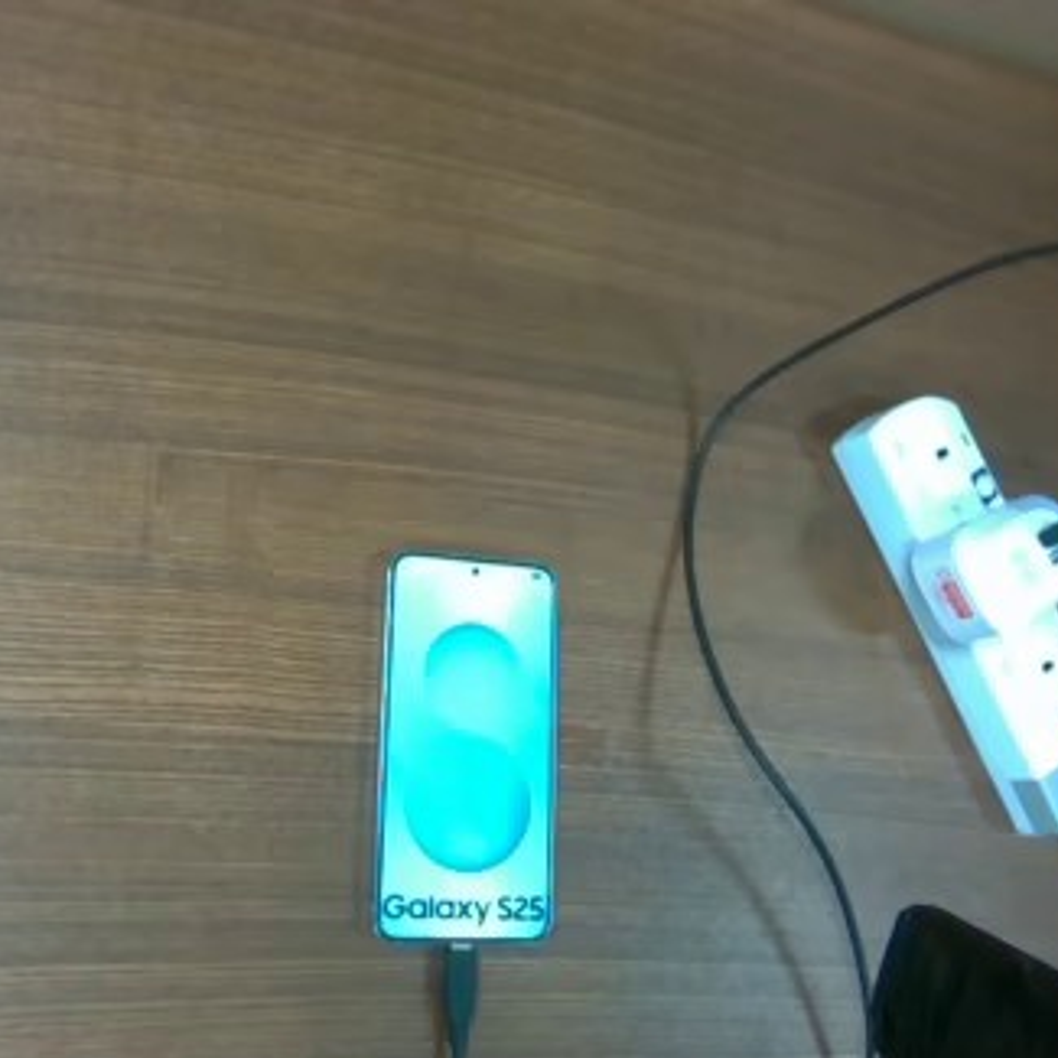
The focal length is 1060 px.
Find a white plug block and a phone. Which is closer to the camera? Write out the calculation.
White plug block: pixel (909, 457), depth ≈ 47.3 cm
Phone: pixel (467, 737), depth ≈ 40.8 cm
Depths: 40.8 < 47.3
Answer: phone
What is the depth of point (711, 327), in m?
0.485
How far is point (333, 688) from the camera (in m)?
0.404
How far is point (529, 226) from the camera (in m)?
0.465
